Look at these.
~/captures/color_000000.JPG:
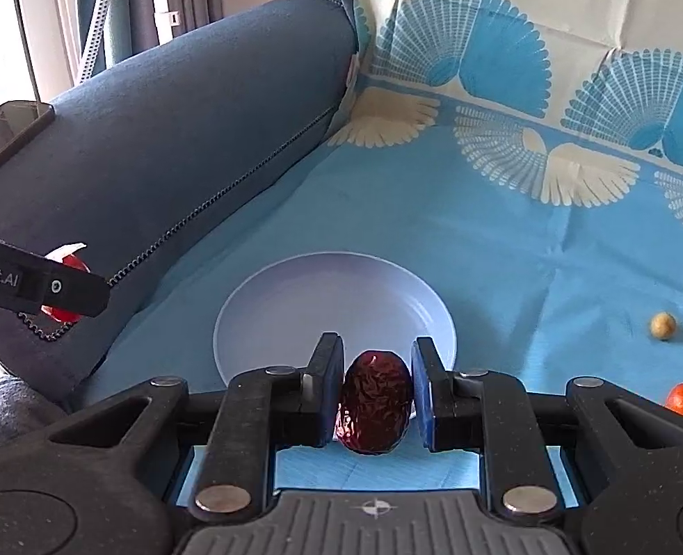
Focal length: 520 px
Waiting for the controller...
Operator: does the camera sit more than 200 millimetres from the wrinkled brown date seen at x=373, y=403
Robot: No.
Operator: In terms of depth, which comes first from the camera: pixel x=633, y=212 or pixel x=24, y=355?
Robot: Pixel x=24, y=355.
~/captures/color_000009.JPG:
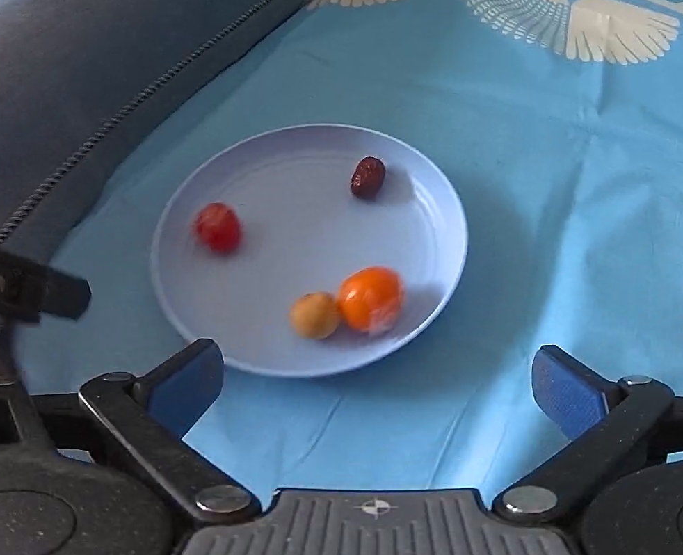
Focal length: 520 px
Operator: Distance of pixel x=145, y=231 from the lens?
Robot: 350 millimetres.
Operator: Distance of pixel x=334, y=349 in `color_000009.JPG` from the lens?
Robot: 291 millimetres.
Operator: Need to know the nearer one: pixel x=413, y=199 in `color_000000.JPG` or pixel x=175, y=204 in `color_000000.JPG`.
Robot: Pixel x=175, y=204 in `color_000000.JPG`.
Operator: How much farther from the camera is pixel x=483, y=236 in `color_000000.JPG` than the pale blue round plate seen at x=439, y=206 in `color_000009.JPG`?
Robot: 217 millimetres.
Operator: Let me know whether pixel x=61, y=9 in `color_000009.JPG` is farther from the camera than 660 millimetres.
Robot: No.
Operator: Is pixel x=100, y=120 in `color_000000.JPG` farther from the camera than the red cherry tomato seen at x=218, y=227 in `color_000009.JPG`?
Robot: Yes.
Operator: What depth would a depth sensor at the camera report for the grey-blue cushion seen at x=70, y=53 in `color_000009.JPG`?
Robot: 326 millimetres.
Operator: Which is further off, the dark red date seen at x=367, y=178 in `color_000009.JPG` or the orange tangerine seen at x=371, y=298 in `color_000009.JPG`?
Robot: The dark red date.
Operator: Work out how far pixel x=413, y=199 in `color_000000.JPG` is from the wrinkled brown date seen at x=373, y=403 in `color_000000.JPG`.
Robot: 495 millimetres.
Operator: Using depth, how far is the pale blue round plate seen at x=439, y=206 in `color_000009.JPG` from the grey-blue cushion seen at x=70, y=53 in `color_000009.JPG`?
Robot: 293 millimetres.
